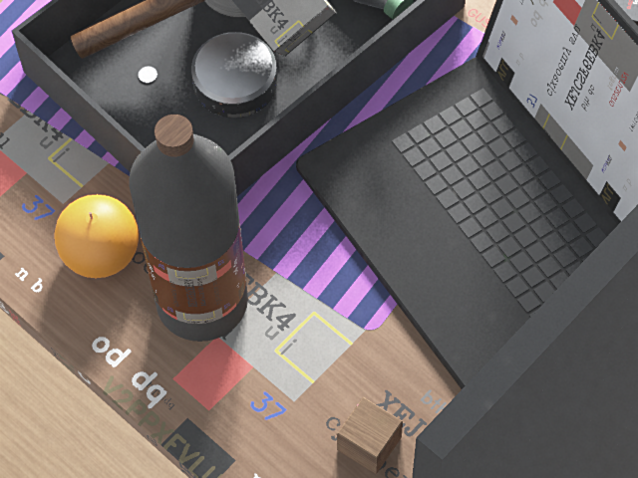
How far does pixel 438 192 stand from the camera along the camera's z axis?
169.2cm

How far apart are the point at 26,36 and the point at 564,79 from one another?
532mm

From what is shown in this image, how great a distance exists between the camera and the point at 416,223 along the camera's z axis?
167.6cm

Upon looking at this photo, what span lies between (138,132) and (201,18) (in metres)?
0.150

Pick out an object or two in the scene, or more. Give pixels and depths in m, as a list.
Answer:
- can (234, 75): 1.726 m
- coin (148, 75): 1.767 m

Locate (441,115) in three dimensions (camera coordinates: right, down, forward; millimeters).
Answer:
(122, -124, 1731)

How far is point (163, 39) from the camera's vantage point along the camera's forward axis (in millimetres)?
1789

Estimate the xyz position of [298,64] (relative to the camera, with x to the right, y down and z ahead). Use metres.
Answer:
(-0.021, -0.178, 1.773)

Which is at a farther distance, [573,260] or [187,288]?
[573,260]

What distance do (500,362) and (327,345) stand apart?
0.615 m

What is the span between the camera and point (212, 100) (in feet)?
5.641

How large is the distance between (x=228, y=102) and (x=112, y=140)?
121mm

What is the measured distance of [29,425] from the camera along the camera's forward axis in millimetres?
2511

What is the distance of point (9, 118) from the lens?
1.752 meters

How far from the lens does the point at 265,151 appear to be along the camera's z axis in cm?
168.4

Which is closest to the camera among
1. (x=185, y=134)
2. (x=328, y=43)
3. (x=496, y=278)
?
(x=185, y=134)

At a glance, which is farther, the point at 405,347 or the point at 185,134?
the point at 405,347

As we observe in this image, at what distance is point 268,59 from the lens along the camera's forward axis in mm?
1735
